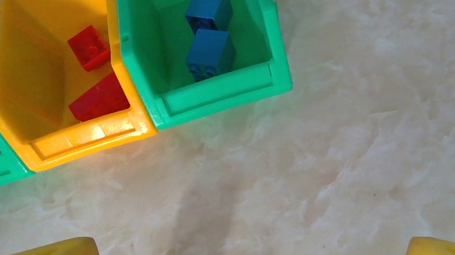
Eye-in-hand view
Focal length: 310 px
(1) Left or right: which direction should I push the orange-yellow plastic bin near [46, 9] to widen its gap from the photo's centre line?
Solution: left
(2) A vertical line sweeps across the photo from right to left. Which does it reach last, the red lego near [89, 49] or the blue lego near [209, 12]?
Solution: the red lego
